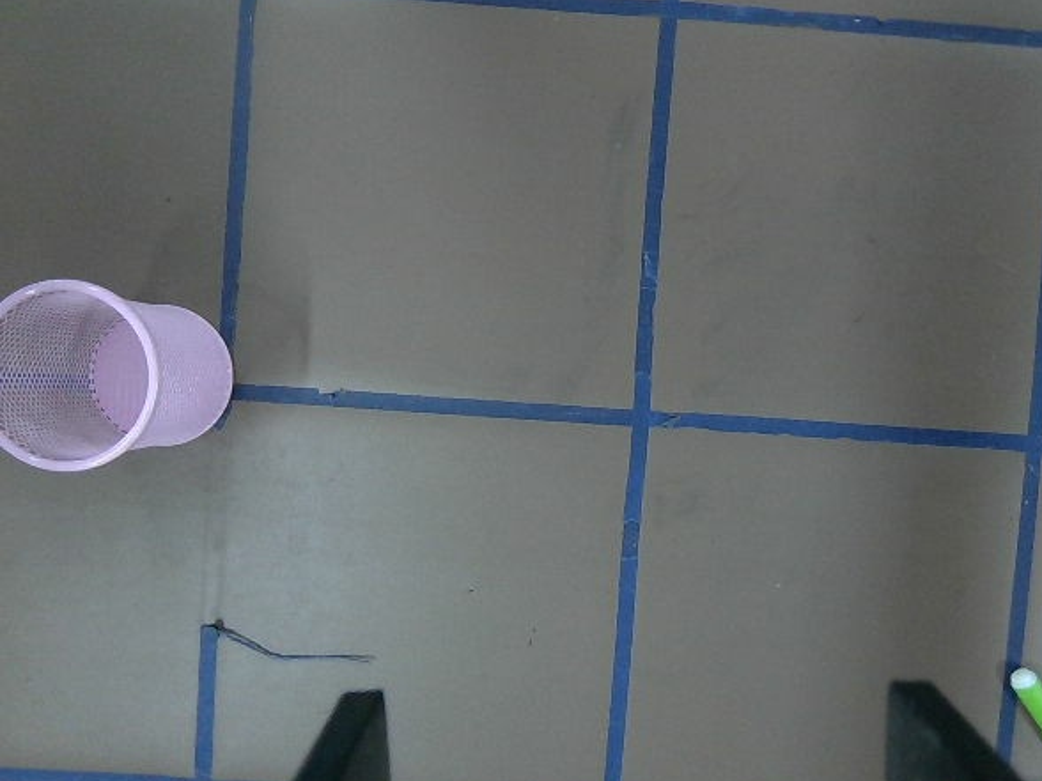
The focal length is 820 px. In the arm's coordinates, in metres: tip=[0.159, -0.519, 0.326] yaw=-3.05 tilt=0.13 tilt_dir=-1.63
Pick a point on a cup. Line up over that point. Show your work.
Cup: pixel (107, 376)
Spot straight below the gripper: (582, 515)
Offset right in the image ≈ -0.274 m
Offset up in the image ≈ 0.088 m
Image right, in the arm's axes = (cos(yaw), sin(yaw)) = (cos(-3.05), sin(-3.05)) = (-0.996, -0.091)
Image up, in the arm's axes = (-sin(yaw), cos(yaw)) = (0.091, -0.996)
Move = offset right * image right + offset up * image up = -0.274 * (-0.996, -0.091) + 0.088 * (0.091, -0.996) = (0.281, -0.063) m
Goal = tip + move = (0.159, -0.519) + (0.281, -0.063) = (0.440, -0.582) m
Length of the move = sqrt(0.281^2 + (-0.063)^2) = 0.288 m
Lined up before moving (within 0.02 m)? 0.288 >= 0.02, so no
